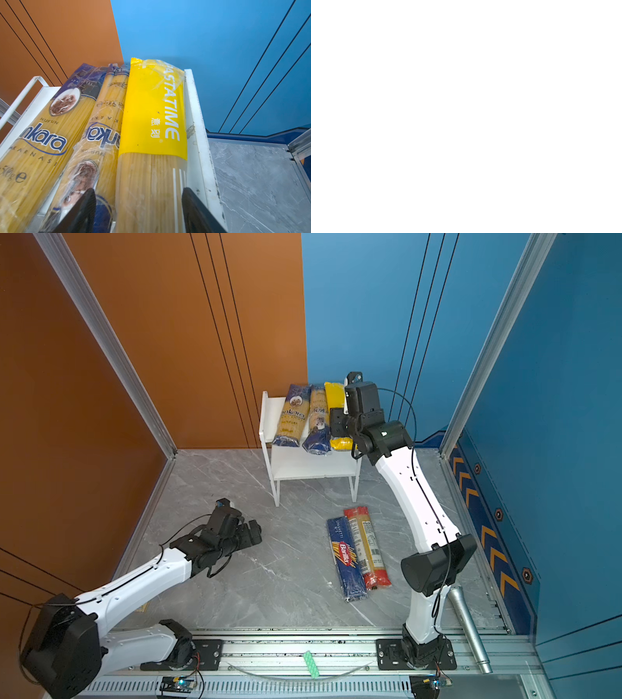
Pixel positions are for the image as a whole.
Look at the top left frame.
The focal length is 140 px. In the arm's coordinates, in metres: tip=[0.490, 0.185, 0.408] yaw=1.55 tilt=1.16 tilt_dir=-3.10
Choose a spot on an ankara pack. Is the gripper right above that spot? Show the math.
Ankara pack: pixel (98, 136)
Spot straight below the gripper: (142, 199)
Offset right in the image ≈ -0.050 m
Offset up in the image ≈ 0.062 m
Image right, in the arm's axes = (cos(yaw), sin(yaw)) = (cos(1.55), sin(1.55)) = (0.021, 1.000)
Image up, in the arm's axes = (-sin(yaw), cos(yaw)) = (-1.000, 0.021)
Move = offset right · image right + offset up · image up = -0.050 · (0.021, 1.000) + 0.062 · (-1.000, 0.021) = (-0.063, -0.049) m
New position = tip + move = (0.490, 0.185) + (-0.063, -0.049) = (0.427, 0.136) m
Distance to move = √((-0.063)² + (-0.049)²) = 0.080 m
Lined up (within 0.02 m)? 0.080 ≥ 0.02, so no
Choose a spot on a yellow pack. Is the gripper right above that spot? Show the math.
Yellow pack: pixel (153, 117)
Spot straight below the gripper: (142, 199)
Offset right in the image ≈ 0.013 m
Offset up in the image ≈ 0.073 m
Image right, in the arm's axes = (cos(yaw), sin(yaw)) = (cos(1.55), sin(1.55)) = (0.021, 1.000)
Image up, in the arm's axes = (-sin(yaw), cos(yaw)) = (-1.000, 0.021)
Move = offset right · image right + offset up · image up = 0.013 · (0.021, 1.000) + 0.073 · (-1.000, 0.021) = (-0.073, 0.015) m
New position = tip + move = (0.490, 0.185) + (-0.073, 0.015) = (0.417, 0.200) m
Distance to move = √((-0.073)² + 0.015²) = 0.075 m
Lined up (within 0.02 m)? 0.075 ≥ 0.02, so no
